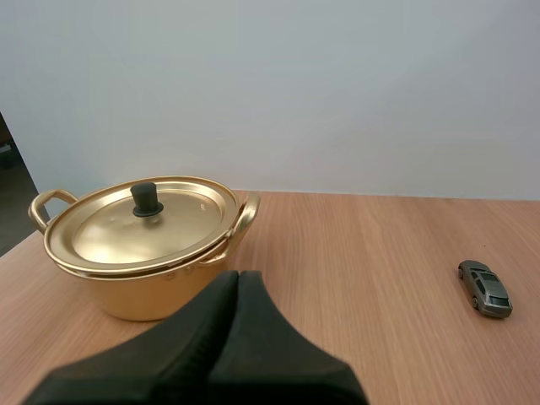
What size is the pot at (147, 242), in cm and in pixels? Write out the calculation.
True size ~ 14.5 cm
Edge pixels: (54, 261), (242, 237)
Size in the image = sqrt((242 - 54)**2 + (261 - 237)**2) = 190 px
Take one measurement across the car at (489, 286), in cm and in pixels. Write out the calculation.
True size ~ 2.7 cm
Edge pixels: (471, 295), (500, 282)
Size in the image = sqrt((500 - 471)**2 + (295 - 282)**2) = 32 px
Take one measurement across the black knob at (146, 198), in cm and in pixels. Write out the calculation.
True size ~ 3.0 cm
Edge pixels: (145, 182), (148, 215)
Size in the image = sqrt((148 - 145)**2 + (215 - 182)**2) = 33 px
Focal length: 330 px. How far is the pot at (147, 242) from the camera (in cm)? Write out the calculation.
Distance from the camera = focal length * true size / size in the image = 330 * 14.5 / 190 = 25.2 cm
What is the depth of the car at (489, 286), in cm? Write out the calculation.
Distance from the camera = focal length * true size / size in the image = 330 * 2.7 / 32 = 27.8 cm
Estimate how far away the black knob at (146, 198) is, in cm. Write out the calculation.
Distance from the camera = focal length * true size / size in the image = 330 * 3.0 / 33 = 30.0 cm
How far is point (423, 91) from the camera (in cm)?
41.5
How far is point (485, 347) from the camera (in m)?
0.257
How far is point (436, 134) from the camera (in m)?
0.440
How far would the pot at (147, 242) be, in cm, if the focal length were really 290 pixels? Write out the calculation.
Distance from the camera = focal length * true size / size in the image = 290 * 14.5 / 190 = 22.1 cm
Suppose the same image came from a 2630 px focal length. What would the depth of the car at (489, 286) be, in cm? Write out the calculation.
Distance from the camera = focal length * true size / size in the image = 2630 * 2.7 / 32 = 221.9 cm
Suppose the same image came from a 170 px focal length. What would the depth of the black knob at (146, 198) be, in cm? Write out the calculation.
Distance from the camera = focal length * true size / size in the image = 170 * 3.0 / 33 = 15.5 cm
